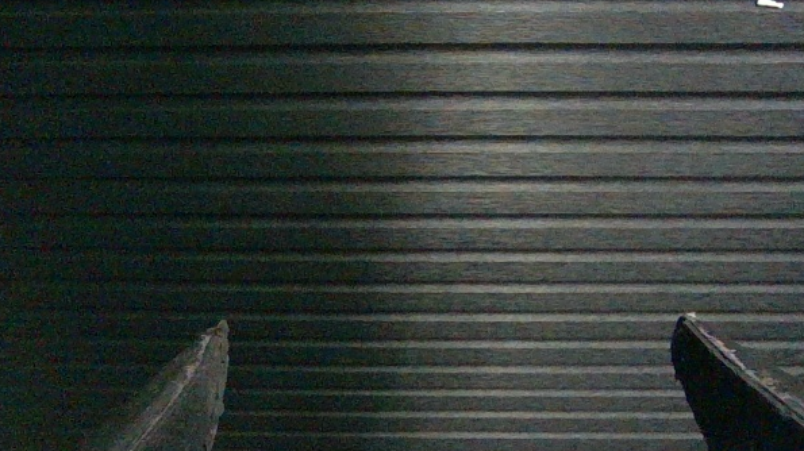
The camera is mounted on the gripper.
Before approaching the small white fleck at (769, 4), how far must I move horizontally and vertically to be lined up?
Right: 15.8 cm / up: 3.1 cm.
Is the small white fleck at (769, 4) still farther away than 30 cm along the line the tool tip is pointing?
No.
